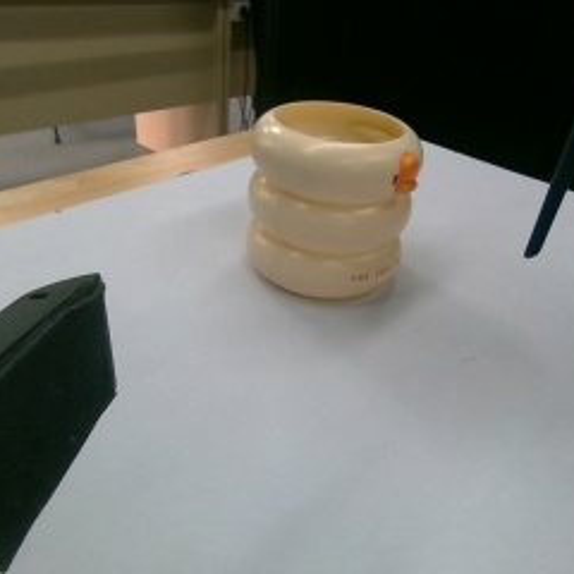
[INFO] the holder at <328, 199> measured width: 96 mm
